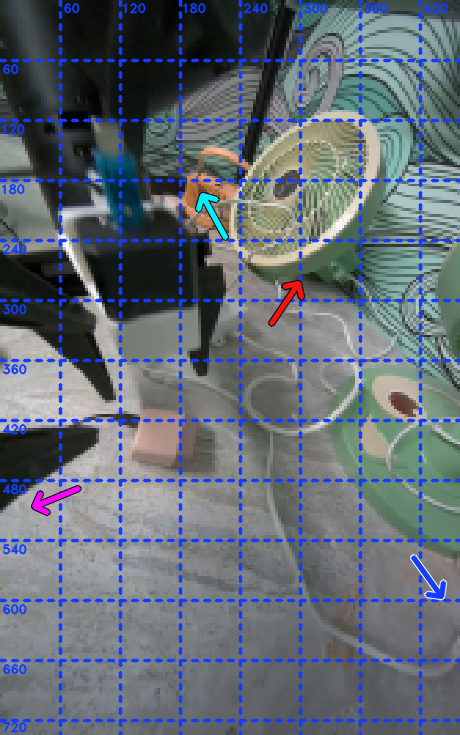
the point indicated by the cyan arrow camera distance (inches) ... 20.7
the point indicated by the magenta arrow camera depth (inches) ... 7.5
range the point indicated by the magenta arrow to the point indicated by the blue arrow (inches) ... 12.8
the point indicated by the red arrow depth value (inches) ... 20.5
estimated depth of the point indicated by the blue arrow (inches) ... 8.9
